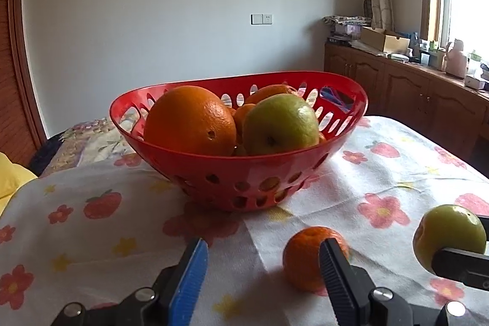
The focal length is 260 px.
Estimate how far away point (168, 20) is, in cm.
158.4
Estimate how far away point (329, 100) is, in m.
0.29
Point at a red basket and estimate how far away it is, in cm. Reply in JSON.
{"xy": [240, 167], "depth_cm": 15.8}
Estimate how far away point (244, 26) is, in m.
1.80
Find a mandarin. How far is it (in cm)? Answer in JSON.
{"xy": [311, 256], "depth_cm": 15.7}
